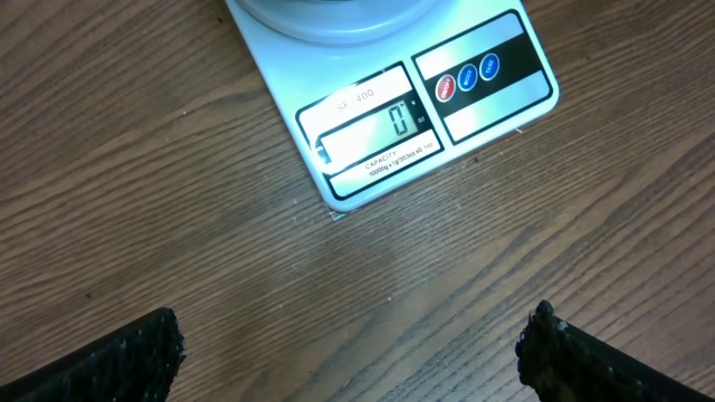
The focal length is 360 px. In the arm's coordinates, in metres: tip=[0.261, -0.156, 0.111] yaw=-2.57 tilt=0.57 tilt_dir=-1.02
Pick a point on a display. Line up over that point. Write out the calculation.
Display: at (343, 146)
Where the gripper would land: (353, 282)
Error right in the image ~ -0.006 m
Error up in the image ~ 0.076 m
Image right, in the arm's axes = (cos(yaw), sin(yaw)) = (cos(-2.57), sin(-2.57)) = (-0.841, -0.541)
Image up, in the arm's axes = (-sin(yaw), cos(yaw)) = (0.541, -0.841)
Move = error right * image right + error up * image up = -0.006 * (-0.841, -0.541) + 0.076 * (0.541, -0.841) = (0.046, -0.061) m
Goal = tip + move = (0.261, -0.156) + (0.046, -0.061) = (0.307, -0.217) m
Distance to move = sqrt(0.046**2 + (-0.061)**2) = 0.076 m
Lined up before the move (within 0.02 m)? 0.076 >= 0.02, so no
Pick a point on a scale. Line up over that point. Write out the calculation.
Scale: at (406, 78)
Where the gripper would land: (353, 282)
Error right in the image ~ 0.029 m
Error up in the image ~ 0.115 m
Image right, in the arm's axes = (cos(yaw), sin(yaw)) = (cos(-2.57), sin(-2.57)) = (-0.841, -0.541)
Image up, in the arm's axes = (-sin(yaw), cos(yaw)) = (0.541, -0.841)
Move = error right * image right + error up * image up = 0.029 * (-0.841, -0.541) + 0.115 * (0.541, -0.841) = (0.038, -0.112) m
Goal = tip + move = (0.261, -0.156) + (0.038, -0.112) = (0.299, -0.268) m
Distance to move = sqrt(0.038**2 + (-0.112)**2) = 0.118 m
Lined up before the move (within 0.02 m)? 0.118 >= 0.02, so no
